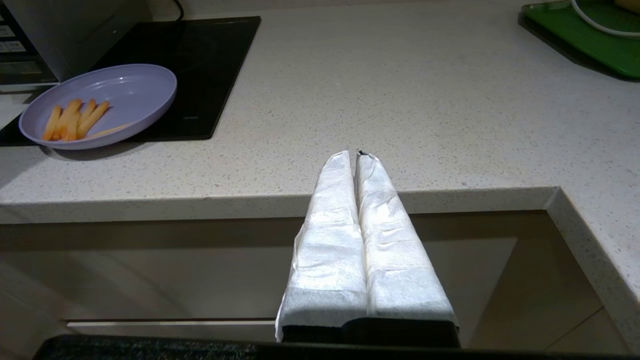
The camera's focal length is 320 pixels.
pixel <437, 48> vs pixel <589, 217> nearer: pixel <589, 217>
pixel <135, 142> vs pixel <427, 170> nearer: pixel <427, 170>
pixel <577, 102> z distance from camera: 14.4 inches
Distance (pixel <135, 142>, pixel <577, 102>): 20.2 inches
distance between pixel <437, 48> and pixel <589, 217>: 13.0 inches
